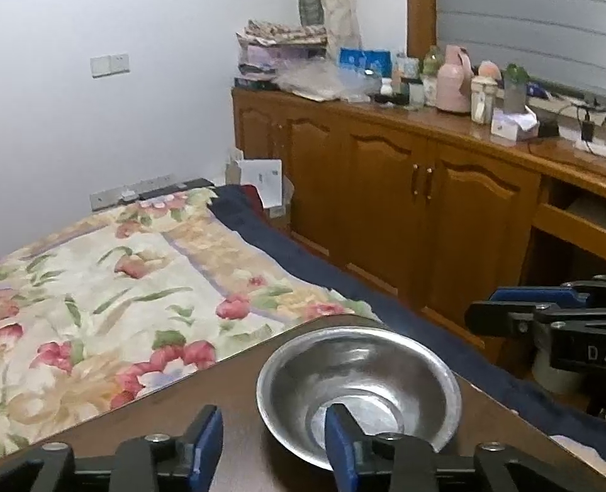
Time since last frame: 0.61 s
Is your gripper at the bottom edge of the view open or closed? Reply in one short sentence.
My gripper is open.
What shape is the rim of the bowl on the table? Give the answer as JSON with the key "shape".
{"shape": "round"}
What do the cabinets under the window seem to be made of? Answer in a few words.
Brown varnished wood
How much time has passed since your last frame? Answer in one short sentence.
It has been 0.61 s since my last frame.
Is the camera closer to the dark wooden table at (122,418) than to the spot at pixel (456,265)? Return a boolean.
True
